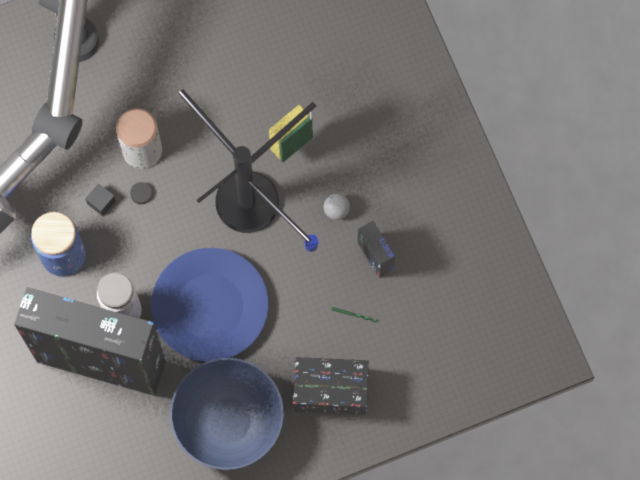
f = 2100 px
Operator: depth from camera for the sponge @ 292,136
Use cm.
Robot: 335
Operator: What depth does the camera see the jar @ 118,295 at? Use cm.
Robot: 328
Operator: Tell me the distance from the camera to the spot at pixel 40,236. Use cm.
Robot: 331
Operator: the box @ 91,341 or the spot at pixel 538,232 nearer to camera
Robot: box @ 91,341
